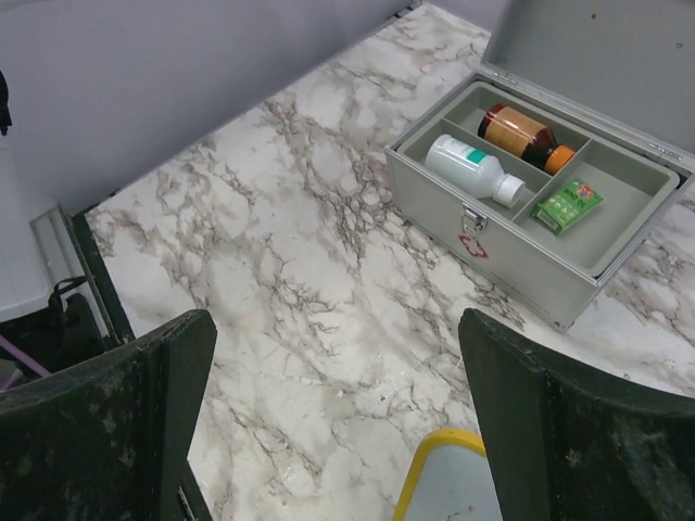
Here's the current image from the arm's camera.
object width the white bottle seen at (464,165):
43 mm
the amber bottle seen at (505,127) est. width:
38 mm
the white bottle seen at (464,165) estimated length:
102 mm
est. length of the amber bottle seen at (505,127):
98 mm
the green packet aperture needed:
34 mm
